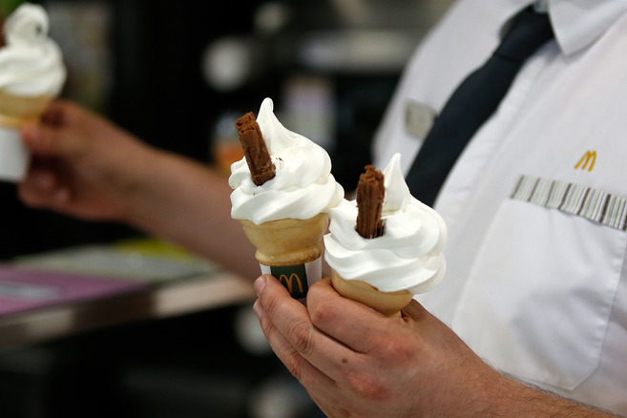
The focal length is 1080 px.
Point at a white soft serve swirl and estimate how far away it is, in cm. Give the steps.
Position in the image: (397, 242)
Edge pixels: (324, 238), (444, 243)
Size in the image = √((444 − 324)² + (243 − 238)²) = 120 px
Physical size ≈ 6.6 cm
Depth = focal length × physical size ÷ size in the image = 1080 × 6.6 ÷ 120 = 59.4 cm
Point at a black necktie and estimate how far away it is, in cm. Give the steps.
Position in the image: (475, 103)
Edge pixels: (412, 195), (540, 13)
Size in the image = √((540 − 412)² + (195 − 13)²) = 223 px
Physical size ≈ 16.3 cm
Depth = focal length × physical size ÷ size in the image = 1080 × 16.3 ÷ 223 = 78.9 cm
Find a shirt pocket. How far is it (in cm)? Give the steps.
Position in the image: (546, 282)
Edge pixels: (515, 375), (580, 186)
Size in the image = √((580 − 515)² + (375 − 186)²) = 200 px
Physical size ≈ 13.5 cm
Depth = focal length × physical size ÷ size in the image = 1080 × 13.5 ÷ 200 = 72.9 cm
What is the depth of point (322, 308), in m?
0.588
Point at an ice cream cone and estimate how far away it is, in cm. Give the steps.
Position in the image: (9, 132)
Edge pixels: (6, 179), (15, 95)
Size in the image = √((15 − 6)² + (179 − 95)²) = 84 px
Physical size ≈ 7.3 cm
Depth = focal length × physical size ÷ size in the image = 1080 × 7.3 ÷ 84 = 93.9 cm
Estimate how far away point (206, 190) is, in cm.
101.5
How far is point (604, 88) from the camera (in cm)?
74.6
